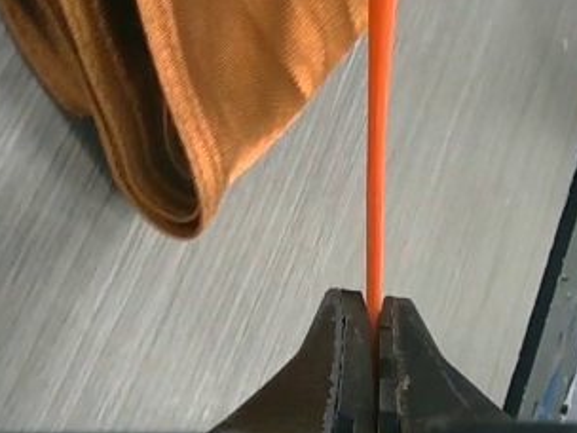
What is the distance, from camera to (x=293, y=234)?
22.6cm

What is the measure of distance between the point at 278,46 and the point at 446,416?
11.5 cm

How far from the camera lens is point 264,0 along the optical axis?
0.554 ft

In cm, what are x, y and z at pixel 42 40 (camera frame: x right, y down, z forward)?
(-4.5, -3.2, 14.4)

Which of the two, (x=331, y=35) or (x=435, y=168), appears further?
(x=435, y=168)

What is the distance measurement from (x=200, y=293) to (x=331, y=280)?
65 mm

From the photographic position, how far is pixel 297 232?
8.96 inches

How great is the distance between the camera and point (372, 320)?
12.4 centimetres

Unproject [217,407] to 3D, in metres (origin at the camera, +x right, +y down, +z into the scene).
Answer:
(-0.019, 0.053, 0.210)

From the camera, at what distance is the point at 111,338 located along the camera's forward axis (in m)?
0.174

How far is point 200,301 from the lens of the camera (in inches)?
7.72

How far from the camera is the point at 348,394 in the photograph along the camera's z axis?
91mm

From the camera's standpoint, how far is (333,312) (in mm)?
128

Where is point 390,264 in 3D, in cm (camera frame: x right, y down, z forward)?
(3.9, 1.9, 28.3)

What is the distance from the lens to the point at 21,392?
157 millimetres

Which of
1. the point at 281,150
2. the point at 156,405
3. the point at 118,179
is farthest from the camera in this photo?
the point at 281,150

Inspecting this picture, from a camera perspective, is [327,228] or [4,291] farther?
[327,228]

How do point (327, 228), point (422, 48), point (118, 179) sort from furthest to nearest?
1. point (422, 48)
2. point (327, 228)
3. point (118, 179)

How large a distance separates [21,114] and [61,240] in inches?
1.07

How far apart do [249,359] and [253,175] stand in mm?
54

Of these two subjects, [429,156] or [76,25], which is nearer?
[76,25]

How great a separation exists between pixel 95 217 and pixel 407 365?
0.291 ft

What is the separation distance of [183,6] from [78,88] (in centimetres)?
2.6
